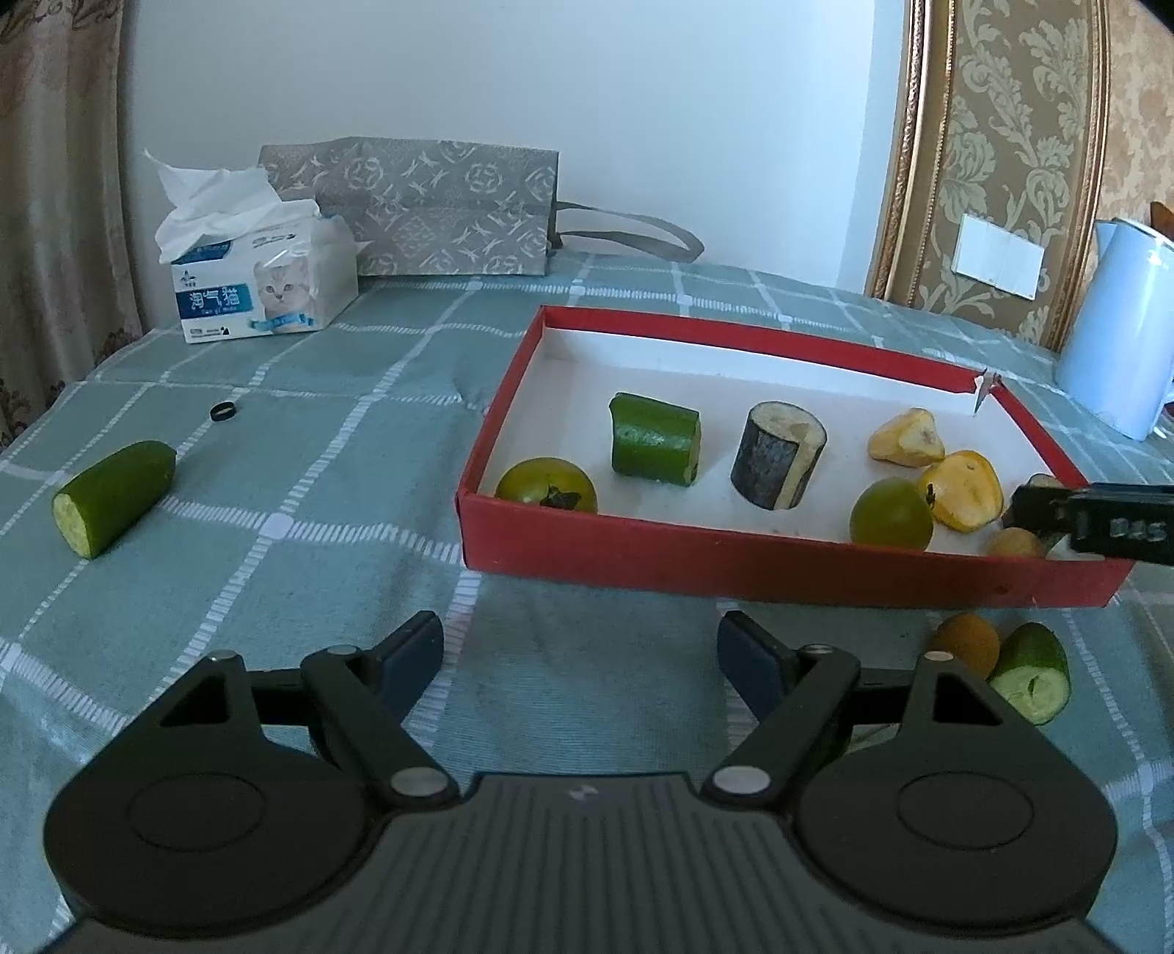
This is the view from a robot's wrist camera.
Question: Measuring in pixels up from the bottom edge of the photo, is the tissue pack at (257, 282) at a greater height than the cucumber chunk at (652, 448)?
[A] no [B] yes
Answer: B

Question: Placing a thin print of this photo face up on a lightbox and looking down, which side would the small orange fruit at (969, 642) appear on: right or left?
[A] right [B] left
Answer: A

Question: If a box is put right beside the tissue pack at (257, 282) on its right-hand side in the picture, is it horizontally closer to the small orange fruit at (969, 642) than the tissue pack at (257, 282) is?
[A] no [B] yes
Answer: B

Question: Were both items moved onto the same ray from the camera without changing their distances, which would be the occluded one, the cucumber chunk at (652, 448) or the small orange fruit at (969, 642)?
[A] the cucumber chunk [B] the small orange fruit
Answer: A

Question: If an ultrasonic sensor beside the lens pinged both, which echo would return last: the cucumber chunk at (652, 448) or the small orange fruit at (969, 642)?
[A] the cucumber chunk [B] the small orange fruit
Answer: A

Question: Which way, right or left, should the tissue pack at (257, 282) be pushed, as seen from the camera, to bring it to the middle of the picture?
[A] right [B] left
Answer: A

